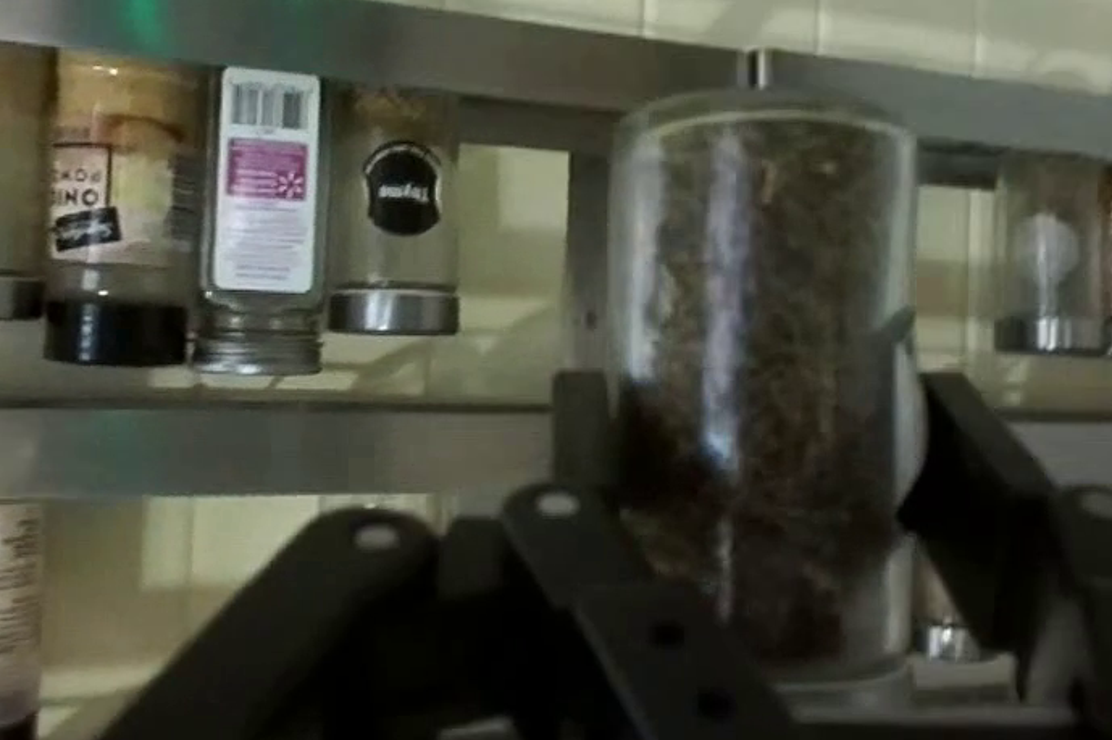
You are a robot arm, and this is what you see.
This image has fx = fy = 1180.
If a zoomed-in crop is centered on the spice bottle @ (396, 128) and I want it on the jar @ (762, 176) instead, which way do I slide the crop, right or left? right
The arm sets a ruler down so it separates the spice bottle @ (396, 128) from the jar. Which side of the ruler is the spice bottle @ (396, 128) on in the image, left or right? left
Leaving out the nearer of the jar and the spice bottle @ (396, 128) to the camera, is the spice bottle @ (396, 128) the one left? yes
With depth measured from the camera, does `depth(the spice bottle @ (396, 128)) < depth(the jar)` hold? no
